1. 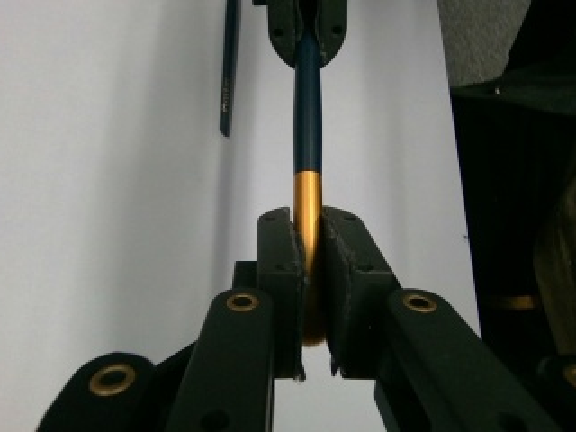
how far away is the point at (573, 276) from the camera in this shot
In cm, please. about 28.6 cm
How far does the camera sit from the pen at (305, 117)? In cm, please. about 9.5 cm
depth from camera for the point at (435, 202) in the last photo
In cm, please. about 23.0 cm
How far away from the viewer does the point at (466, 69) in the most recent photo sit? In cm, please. about 103.4 cm
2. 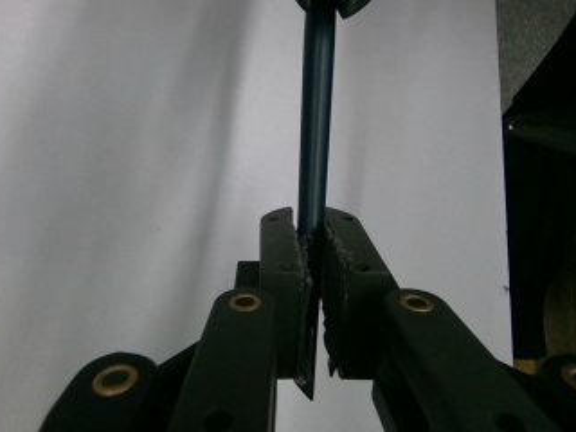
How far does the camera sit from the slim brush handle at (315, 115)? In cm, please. about 8.6 cm
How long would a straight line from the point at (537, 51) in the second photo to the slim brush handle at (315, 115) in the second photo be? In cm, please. about 138.5 cm
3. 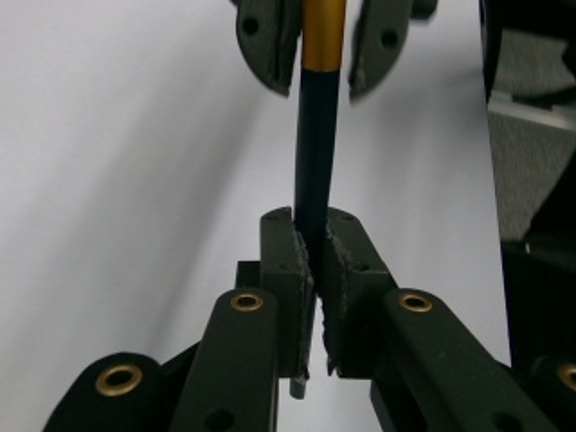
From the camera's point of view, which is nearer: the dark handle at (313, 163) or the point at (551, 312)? the dark handle at (313, 163)
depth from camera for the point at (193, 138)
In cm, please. about 25.3 cm
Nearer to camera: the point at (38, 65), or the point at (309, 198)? the point at (309, 198)
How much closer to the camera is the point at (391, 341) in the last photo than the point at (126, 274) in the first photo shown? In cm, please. 15.2 cm
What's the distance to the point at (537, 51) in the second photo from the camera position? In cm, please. about 117.1 cm
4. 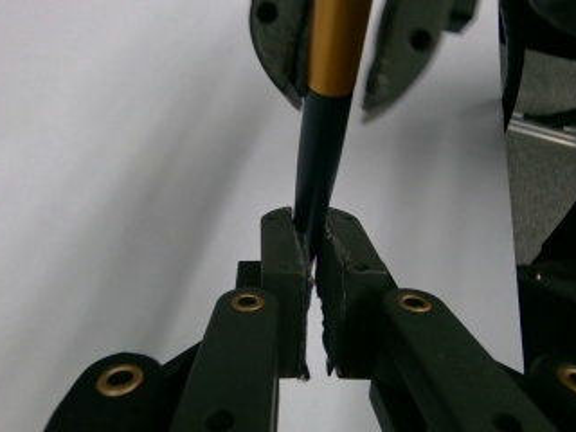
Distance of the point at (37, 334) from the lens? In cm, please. about 18.1 cm
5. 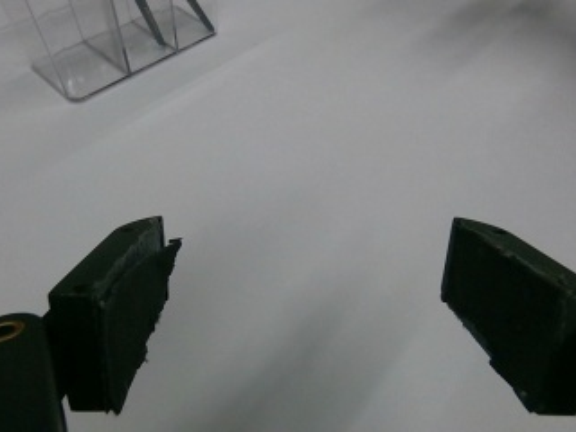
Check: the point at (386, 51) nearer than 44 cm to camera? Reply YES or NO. YES
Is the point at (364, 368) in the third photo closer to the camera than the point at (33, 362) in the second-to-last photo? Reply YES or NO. YES
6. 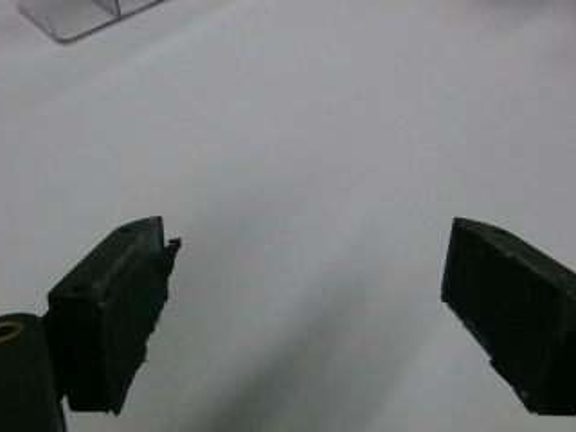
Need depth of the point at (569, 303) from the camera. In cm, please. about 6.7 cm
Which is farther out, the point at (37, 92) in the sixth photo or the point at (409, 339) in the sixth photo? the point at (37, 92) in the sixth photo
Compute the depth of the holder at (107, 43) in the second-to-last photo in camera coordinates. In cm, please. about 23.8 cm
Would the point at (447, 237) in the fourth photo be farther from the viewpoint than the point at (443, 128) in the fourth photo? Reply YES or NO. NO
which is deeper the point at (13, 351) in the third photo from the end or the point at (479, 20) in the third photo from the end the point at (479, 20) in the third photo from the end
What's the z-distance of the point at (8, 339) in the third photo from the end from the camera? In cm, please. about 17.8 cm
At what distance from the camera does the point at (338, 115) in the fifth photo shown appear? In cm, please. about 26.5 cm
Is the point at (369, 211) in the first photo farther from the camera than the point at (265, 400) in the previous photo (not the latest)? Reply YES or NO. YES
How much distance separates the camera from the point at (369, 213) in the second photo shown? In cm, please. about 17.1 cm
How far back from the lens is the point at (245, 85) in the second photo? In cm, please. about 18.1 cm
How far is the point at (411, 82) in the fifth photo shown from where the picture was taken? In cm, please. about 29.7 cm
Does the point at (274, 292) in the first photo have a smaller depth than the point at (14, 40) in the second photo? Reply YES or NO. YES
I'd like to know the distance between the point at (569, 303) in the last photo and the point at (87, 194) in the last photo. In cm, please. about 18.4 cm
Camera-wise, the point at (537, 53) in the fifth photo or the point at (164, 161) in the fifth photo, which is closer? the point at (164, 161) in the fifth photo
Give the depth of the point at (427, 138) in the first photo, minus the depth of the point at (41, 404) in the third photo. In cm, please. 7.9 cm
